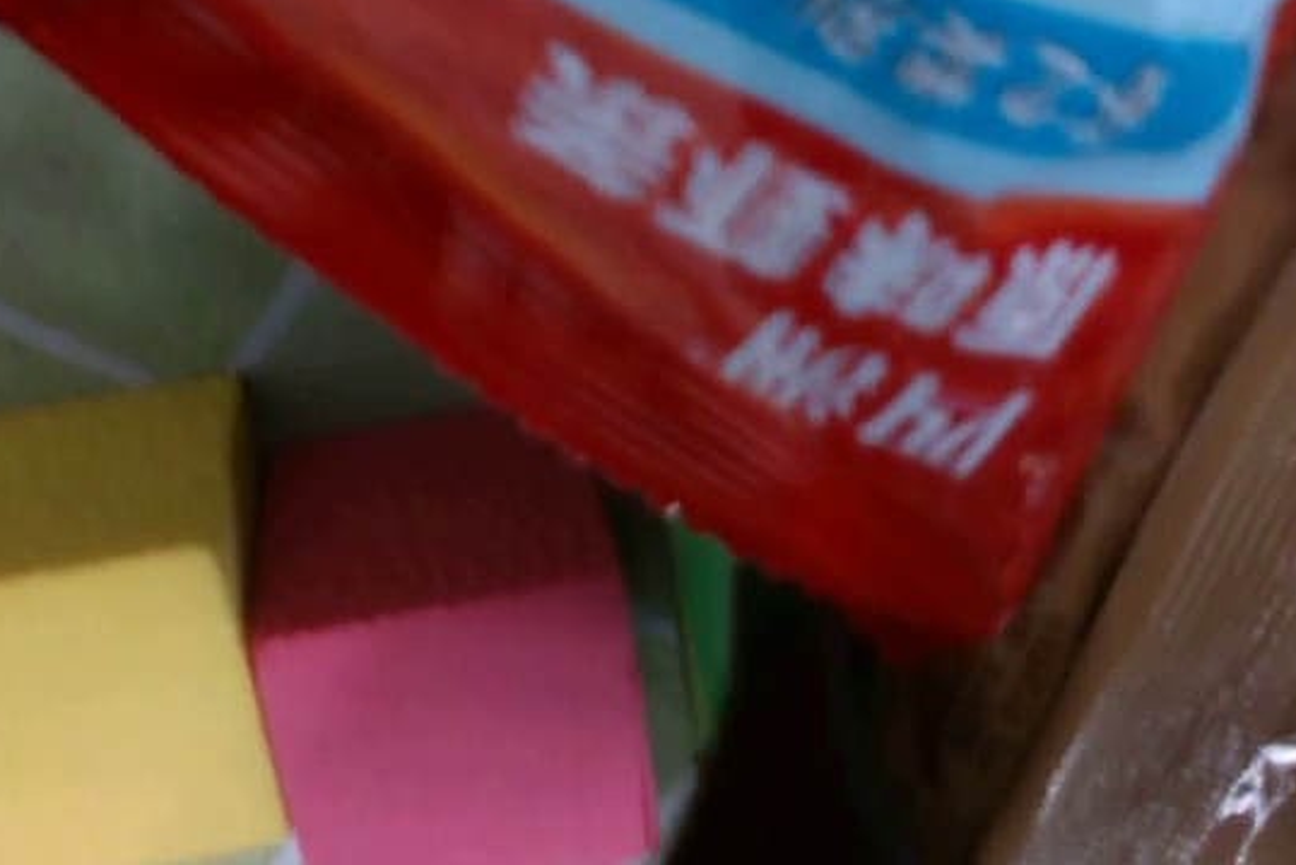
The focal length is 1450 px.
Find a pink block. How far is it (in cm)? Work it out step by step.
Position in the image: (444, 671)
Edges: (249, 636), (639, 636)
Size in pixels = 639 - 249 = 390 px
True size ≈ 3.7 cm
Distance from the camera = focal length · true size / size in pixels = 1450 · 3.7 / 390 = 13.8 cm
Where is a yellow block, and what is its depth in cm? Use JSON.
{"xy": [39, 651], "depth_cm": 13.2}
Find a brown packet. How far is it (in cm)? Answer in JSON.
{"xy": [1232, 625], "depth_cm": 9.0}
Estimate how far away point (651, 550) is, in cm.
16.1
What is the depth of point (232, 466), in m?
0.141
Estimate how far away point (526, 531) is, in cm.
14.2
